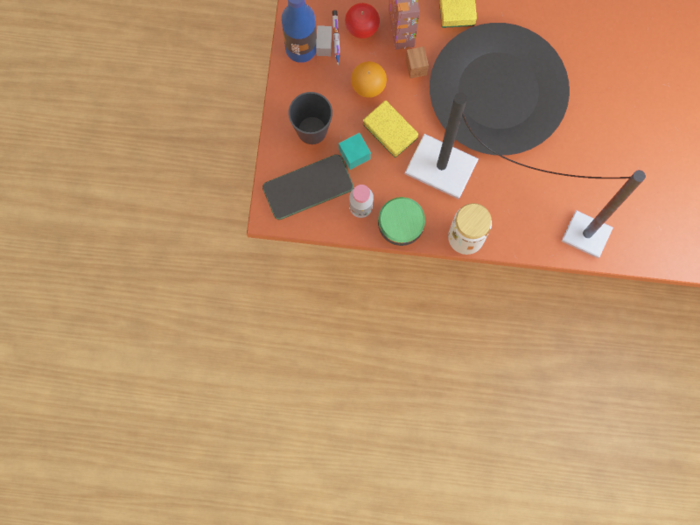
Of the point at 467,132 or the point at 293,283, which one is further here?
the point at 293,283

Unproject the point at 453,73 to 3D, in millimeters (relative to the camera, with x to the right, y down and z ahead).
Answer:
(195, -356, 2188)

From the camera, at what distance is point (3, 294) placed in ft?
9.02

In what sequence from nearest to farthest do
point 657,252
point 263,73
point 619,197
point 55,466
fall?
point 619,197 < point 657,252 < point 55,466 < point 263,73

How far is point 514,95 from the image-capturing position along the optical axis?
2.18 meters

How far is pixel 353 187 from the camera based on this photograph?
2.14 m

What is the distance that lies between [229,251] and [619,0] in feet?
3.54

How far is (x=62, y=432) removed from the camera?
2684 mm

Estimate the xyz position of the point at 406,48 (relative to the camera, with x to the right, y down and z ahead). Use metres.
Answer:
(0.107, -0.405, 2.207)

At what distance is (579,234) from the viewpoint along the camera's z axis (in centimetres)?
211.9

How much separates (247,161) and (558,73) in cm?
90.7

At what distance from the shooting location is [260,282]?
2.76m

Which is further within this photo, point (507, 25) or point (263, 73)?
point (263, 73)

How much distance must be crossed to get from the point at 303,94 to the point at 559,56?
0.50m

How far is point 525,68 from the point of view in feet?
7.20

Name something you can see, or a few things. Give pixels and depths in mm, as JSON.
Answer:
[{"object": "sponge", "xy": [390, 129], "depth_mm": 2146}, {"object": "phone", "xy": [307, 186], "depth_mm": 2143}]

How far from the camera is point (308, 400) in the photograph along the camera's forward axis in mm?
2701

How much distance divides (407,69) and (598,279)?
2.764 feet
